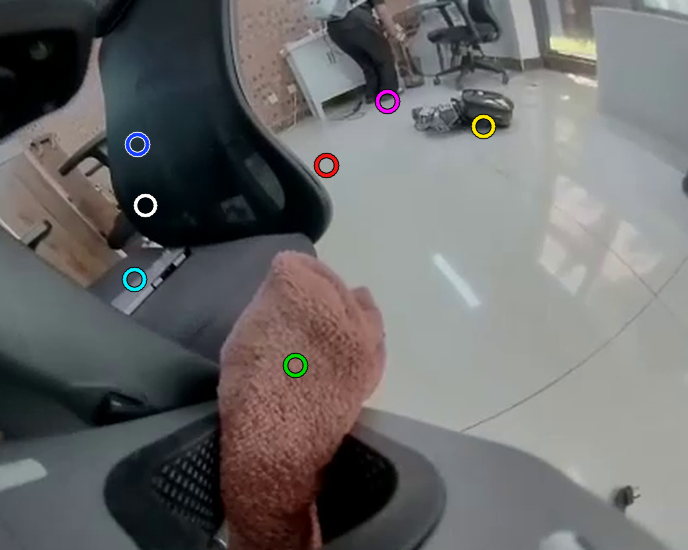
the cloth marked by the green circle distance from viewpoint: 0.07m.
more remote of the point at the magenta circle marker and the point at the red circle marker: The point at the magenta circle marker.
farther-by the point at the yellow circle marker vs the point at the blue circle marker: 0.82m.
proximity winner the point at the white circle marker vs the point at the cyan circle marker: The point at the cyan circle marker.
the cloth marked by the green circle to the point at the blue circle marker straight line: 0.49m.
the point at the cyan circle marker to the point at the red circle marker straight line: 1.37m.
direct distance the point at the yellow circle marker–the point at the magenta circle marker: 1.24m.
